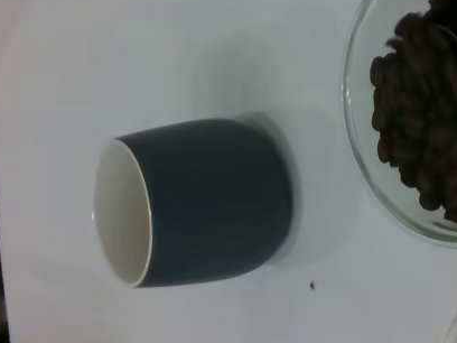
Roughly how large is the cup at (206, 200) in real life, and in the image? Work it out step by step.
Real span ≈ 11.4 cm
Opposite edges: (93, 218), (290, 187)
Apparent span = √((290 - 93)² + (218 - 187)²) = 199 px
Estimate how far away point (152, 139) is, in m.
0.36
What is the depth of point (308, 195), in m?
0.38
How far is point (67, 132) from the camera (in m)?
0.68
